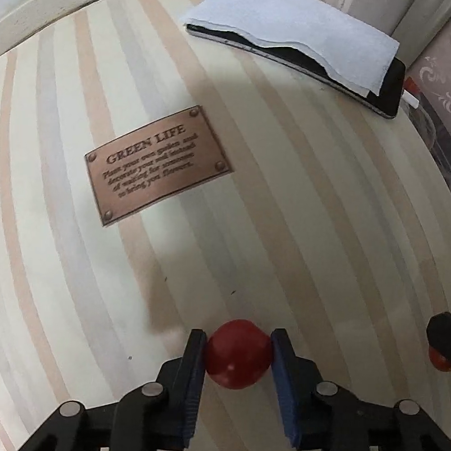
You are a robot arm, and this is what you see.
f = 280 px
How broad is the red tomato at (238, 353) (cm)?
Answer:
3.0
